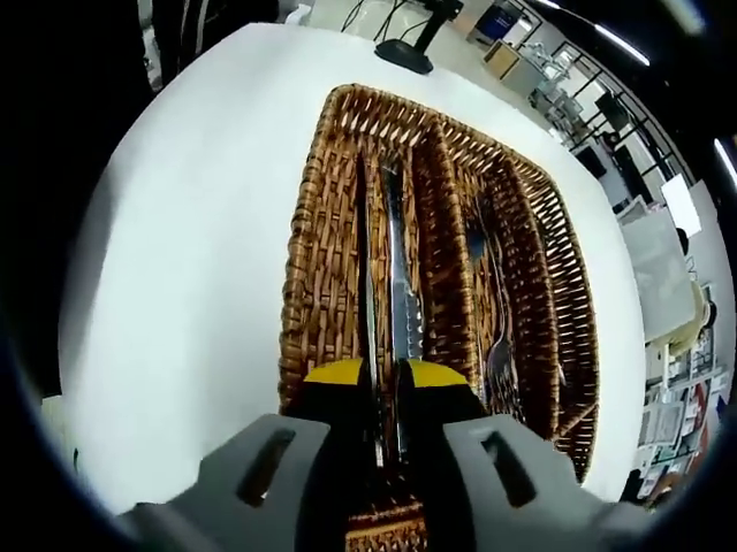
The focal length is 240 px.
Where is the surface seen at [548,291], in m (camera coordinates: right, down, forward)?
(0.124, 0.026, 0.148)

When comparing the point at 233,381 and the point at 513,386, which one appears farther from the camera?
the point at 513,386

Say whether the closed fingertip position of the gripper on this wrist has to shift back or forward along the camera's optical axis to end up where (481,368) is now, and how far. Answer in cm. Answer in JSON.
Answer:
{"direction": "forward", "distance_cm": 2.1}

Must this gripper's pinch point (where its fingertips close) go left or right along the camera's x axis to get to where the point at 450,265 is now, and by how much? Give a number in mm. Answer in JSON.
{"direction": "right", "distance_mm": 28}

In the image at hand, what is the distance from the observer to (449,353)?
11.9 centimetres

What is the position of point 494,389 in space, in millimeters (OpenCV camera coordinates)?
(83, 98, 145)

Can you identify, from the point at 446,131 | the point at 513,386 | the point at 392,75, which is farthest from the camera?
the point at 392,75

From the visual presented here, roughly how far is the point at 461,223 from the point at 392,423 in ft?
0.401

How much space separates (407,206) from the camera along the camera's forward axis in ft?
0.583

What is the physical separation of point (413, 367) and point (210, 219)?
14.8 centimetres

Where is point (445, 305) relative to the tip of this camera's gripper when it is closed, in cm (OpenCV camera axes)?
(2.5, -2.8, 0.4)

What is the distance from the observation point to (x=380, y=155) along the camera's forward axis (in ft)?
0.624

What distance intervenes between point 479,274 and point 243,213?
177 mm

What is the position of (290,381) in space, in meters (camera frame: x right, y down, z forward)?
(-0.034, 0.047, 0.079)

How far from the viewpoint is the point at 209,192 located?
0.133m

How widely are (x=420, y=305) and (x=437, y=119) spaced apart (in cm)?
14.5

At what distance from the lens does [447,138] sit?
0.191 metres

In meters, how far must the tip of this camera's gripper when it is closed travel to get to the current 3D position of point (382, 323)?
0.022

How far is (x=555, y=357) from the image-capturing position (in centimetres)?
12.9

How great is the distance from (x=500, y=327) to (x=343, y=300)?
0.399 ft

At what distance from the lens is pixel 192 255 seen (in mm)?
116

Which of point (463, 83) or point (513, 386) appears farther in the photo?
point (463, 83)

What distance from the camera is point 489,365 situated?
15.2 centimetres

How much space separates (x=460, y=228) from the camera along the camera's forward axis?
0.133 metres

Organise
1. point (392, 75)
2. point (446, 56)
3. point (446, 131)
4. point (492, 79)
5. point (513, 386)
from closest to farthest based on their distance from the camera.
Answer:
point (513, 386)
point (446, 131)
point (392, 75)
point (446, 56)
point (492, 79)

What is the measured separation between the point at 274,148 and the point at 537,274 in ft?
0.741

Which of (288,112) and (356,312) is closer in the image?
(356,312)
